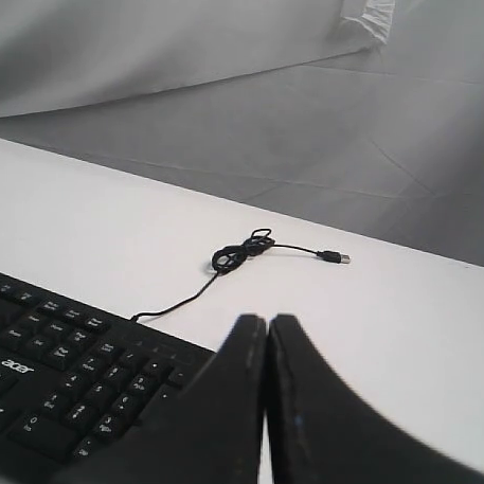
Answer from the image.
Is the tool tip left of the keyboard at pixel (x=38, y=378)? True or false?
False.

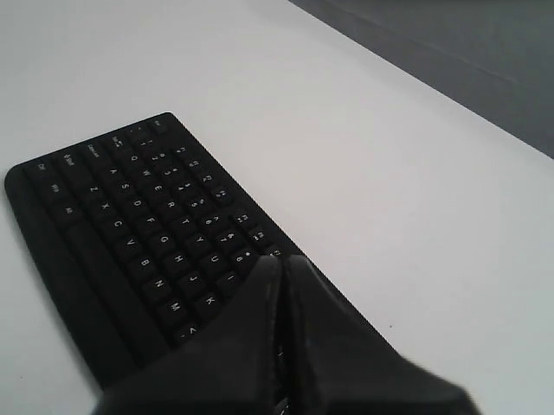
Is the tool tip left of the keyboard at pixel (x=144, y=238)? True or false?
False.

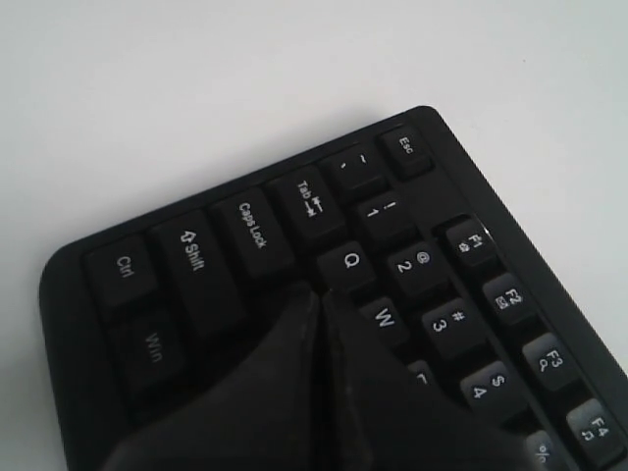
Is the tool tip left of the keyboard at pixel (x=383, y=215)? True or false?
True.

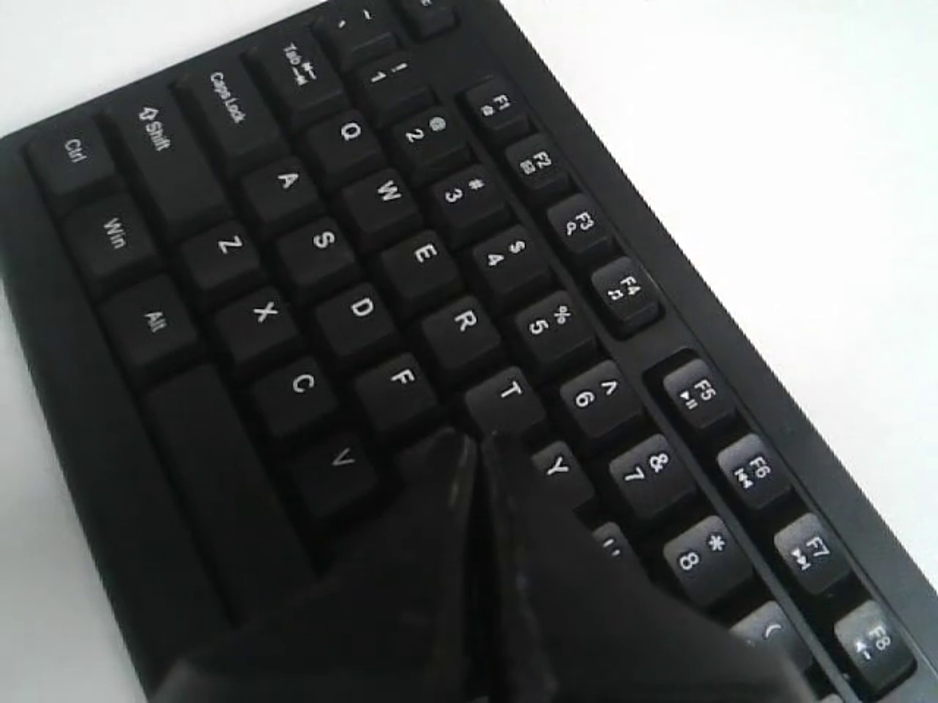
Is the tool tip left of the keyboard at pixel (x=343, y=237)? True or false?
False.

